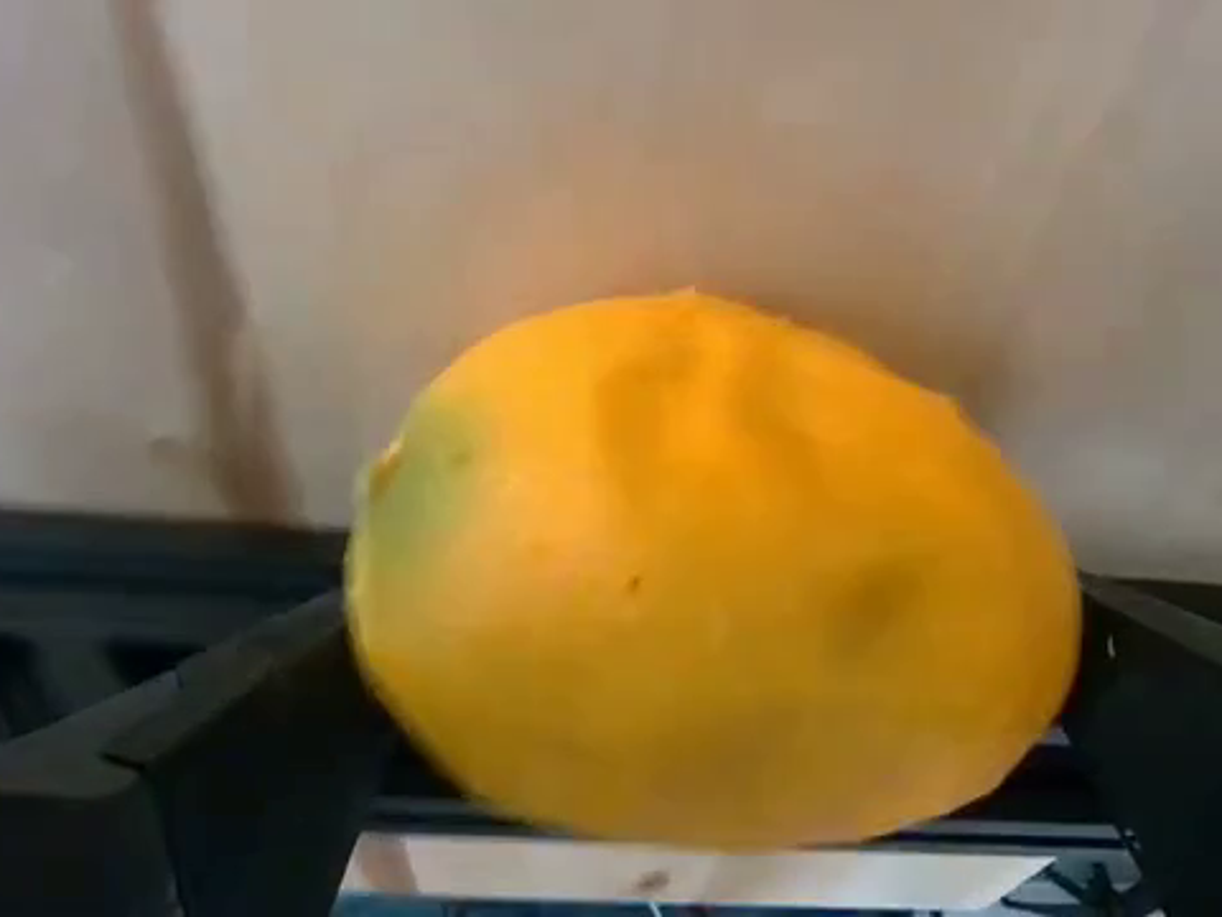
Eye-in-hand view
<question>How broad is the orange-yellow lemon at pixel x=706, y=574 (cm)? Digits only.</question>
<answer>5.4</answer>
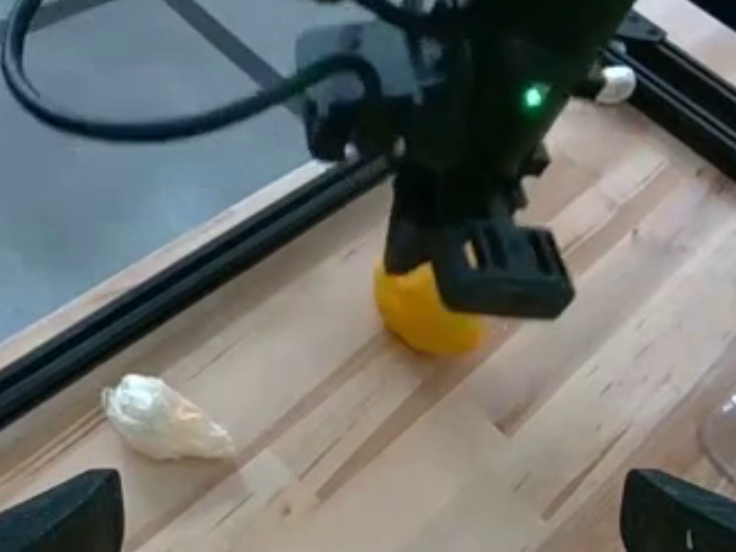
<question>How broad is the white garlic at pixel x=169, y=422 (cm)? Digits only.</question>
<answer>3.6</answer>
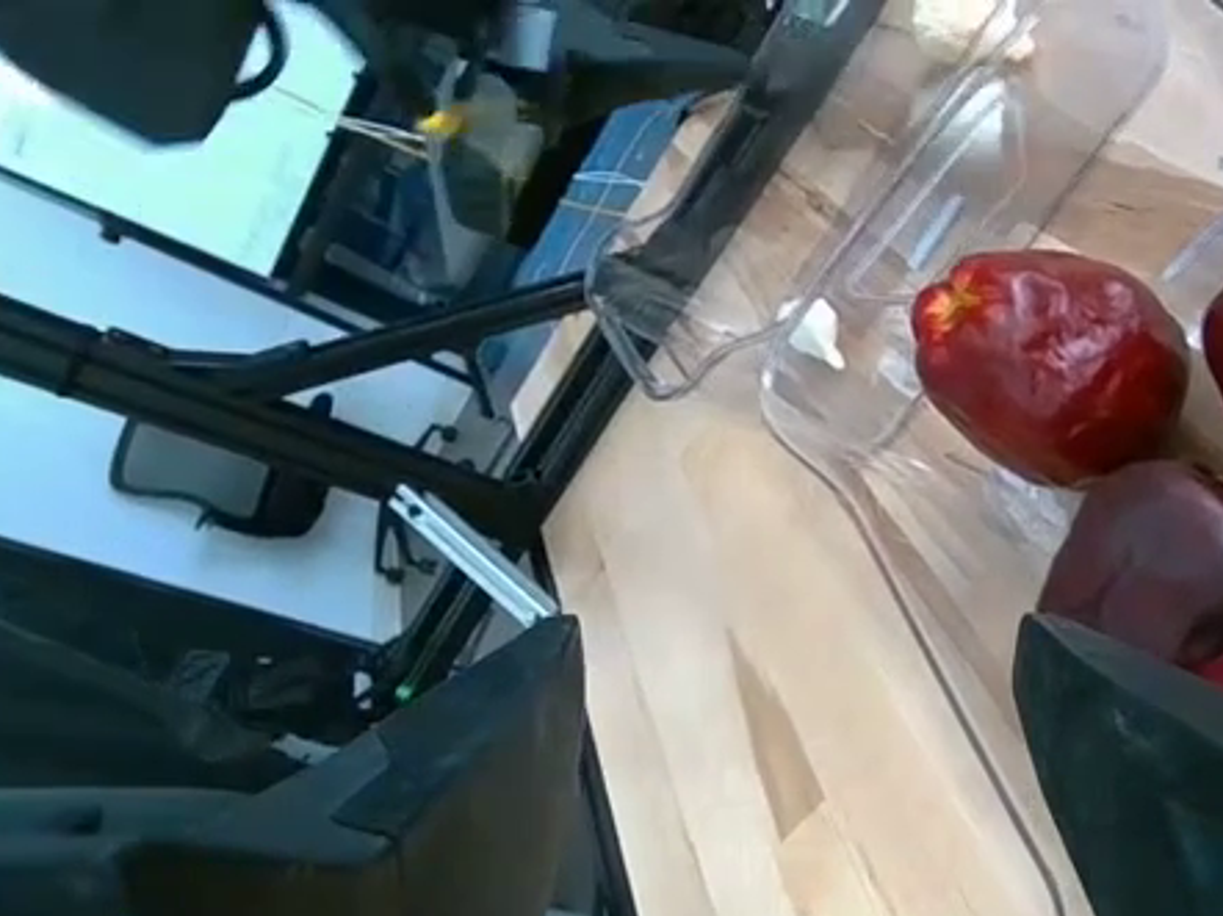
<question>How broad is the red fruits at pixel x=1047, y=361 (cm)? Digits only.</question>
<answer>7.9</answer>
